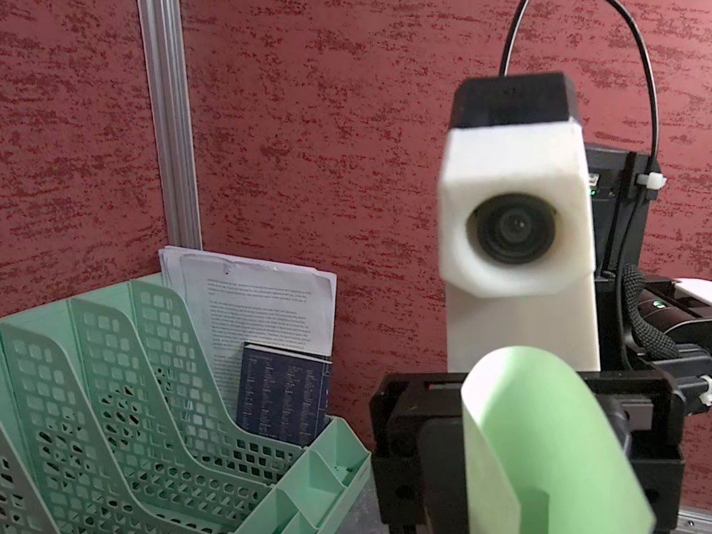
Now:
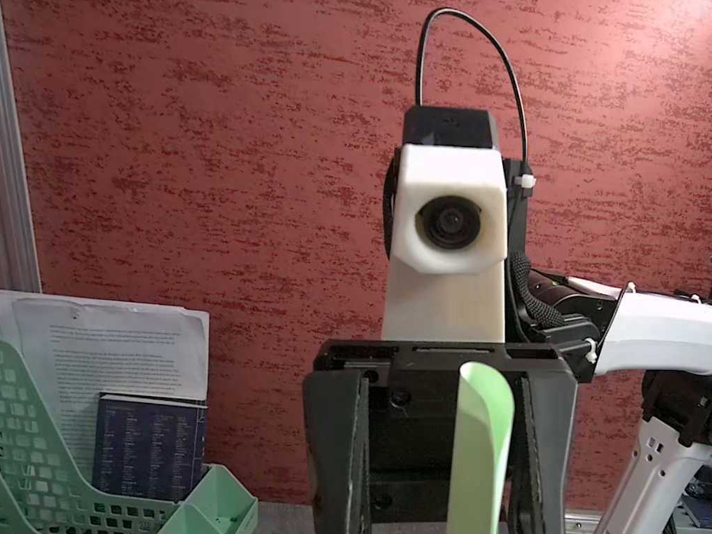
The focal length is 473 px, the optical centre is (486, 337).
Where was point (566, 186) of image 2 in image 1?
[705, 147]
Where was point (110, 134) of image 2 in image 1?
[260, 105]
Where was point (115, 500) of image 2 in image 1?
[253, 439]
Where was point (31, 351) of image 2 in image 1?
[193, 301]
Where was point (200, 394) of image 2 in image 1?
[326, 350]
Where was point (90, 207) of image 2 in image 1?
[242, 173]
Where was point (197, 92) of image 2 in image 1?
[335, 61]
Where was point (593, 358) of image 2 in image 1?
moved
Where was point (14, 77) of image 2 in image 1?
[186, 56]
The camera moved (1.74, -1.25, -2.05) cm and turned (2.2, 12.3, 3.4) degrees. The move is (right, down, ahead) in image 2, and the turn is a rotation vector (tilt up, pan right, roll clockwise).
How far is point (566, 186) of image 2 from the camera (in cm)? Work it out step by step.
Match in image 1: (705, 147)
Lens distortion: small, but non-square pixels can throw off triangulation
Depth by eye ~ 69.1 cm
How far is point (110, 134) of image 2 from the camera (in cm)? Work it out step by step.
Match in image 1: (260, 105)
Lens distortion: small, but non-square pixels can throw off triangulation
Depth by eye ~ 61.1 cm
